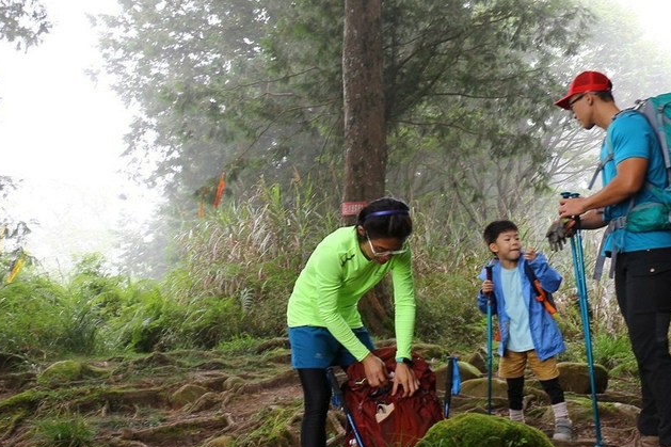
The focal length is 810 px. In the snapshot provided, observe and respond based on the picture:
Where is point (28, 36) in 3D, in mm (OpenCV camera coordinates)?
(-4979, -3028, 13139)

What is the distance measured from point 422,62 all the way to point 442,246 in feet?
9.98

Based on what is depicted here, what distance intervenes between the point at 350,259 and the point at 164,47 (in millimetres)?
27209

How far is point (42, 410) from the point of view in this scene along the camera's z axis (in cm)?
699

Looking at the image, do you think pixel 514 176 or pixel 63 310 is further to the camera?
pixel 514 176

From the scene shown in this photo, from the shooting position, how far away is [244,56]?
25014 mm

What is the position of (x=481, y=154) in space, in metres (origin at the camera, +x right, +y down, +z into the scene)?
(2.82, -1.34, 15.55)

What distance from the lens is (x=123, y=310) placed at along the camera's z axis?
1042cm

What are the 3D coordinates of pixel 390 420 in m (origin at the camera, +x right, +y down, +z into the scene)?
(0.26, 0.93, 3.85)

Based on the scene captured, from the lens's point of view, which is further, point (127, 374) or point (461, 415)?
point (127, 374)

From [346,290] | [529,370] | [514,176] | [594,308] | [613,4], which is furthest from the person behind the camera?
[613,4]

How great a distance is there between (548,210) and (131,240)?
19.8 meters

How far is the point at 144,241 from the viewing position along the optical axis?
3970 centimetres

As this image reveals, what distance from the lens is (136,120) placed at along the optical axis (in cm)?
2908

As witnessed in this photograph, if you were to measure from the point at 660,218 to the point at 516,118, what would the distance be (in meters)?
9.72

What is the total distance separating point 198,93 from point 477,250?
206 inches

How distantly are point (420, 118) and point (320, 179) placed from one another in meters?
1.90

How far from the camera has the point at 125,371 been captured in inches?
322

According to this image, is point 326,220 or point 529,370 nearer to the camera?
point 529,370

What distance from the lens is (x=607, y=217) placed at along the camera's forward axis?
3.78 meters

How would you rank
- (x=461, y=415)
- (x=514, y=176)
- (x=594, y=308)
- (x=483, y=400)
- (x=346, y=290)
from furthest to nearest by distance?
(x=514, y=176) → (x=594, y=308) → (x=483, y=400) → (x=346, y=290) → (x=461, y=415)

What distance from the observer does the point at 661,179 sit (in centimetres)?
357

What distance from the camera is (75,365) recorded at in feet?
26.2
